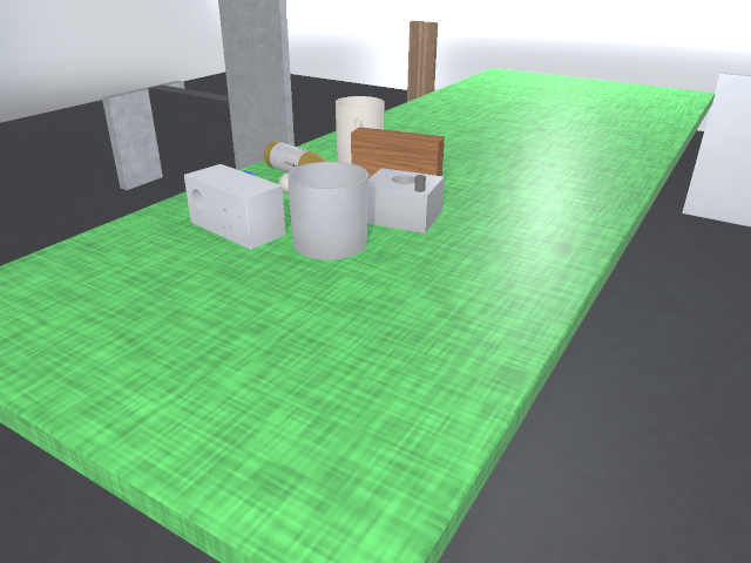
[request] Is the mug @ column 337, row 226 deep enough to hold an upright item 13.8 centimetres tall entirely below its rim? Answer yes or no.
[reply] no
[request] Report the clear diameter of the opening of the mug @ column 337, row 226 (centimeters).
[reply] 9.1
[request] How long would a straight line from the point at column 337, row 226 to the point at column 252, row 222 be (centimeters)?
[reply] 11.0
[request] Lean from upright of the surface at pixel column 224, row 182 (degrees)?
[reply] 89
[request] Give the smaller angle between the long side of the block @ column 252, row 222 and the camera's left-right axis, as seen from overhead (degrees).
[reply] 41
